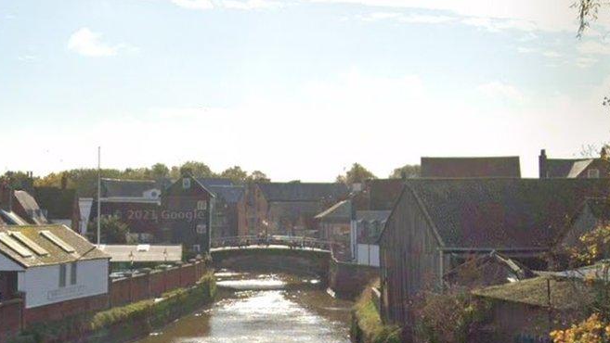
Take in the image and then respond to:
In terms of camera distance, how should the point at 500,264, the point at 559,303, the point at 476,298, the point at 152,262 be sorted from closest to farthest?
1. the point at 559,303
2. the point at 476,298
3. the point at 500,264
4. the point at 152,262

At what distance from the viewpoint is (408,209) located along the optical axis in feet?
148

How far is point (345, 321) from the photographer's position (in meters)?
63.3

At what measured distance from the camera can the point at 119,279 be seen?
2312 inches

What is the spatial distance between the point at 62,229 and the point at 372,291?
57.0 feet

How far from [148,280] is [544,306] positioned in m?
40.8

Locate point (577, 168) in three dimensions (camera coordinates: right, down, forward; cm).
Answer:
(2069, -26, 8062)

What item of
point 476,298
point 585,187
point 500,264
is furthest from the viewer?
point 585,187

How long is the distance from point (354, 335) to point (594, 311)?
3396 cm

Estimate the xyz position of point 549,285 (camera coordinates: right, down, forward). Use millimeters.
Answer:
(6134, 2858, 26746)

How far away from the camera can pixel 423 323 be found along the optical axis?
33.6 metres

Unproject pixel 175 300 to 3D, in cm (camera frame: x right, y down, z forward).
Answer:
(-817, 814, 6553)

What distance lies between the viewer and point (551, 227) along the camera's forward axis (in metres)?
43.1

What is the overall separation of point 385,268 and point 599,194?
10.0 m

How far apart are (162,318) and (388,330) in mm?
22140

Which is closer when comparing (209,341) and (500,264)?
(500,264)

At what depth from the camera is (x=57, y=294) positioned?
4889 centimetres

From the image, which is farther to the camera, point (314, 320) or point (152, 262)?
point (152, 262)

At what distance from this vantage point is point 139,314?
5687 centimetres

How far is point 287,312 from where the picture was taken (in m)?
68.2

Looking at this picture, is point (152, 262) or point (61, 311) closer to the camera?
point (61, 311)

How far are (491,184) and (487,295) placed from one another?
16.2 m

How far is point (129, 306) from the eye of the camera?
57605 mm
